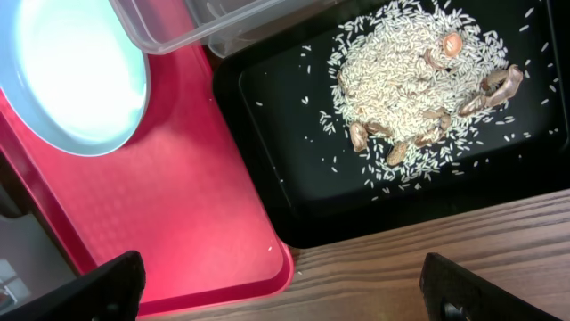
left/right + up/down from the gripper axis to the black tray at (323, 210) right by 4.2cm, then down by 10.1cm
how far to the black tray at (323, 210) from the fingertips 21.0cm
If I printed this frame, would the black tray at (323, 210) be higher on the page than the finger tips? yes
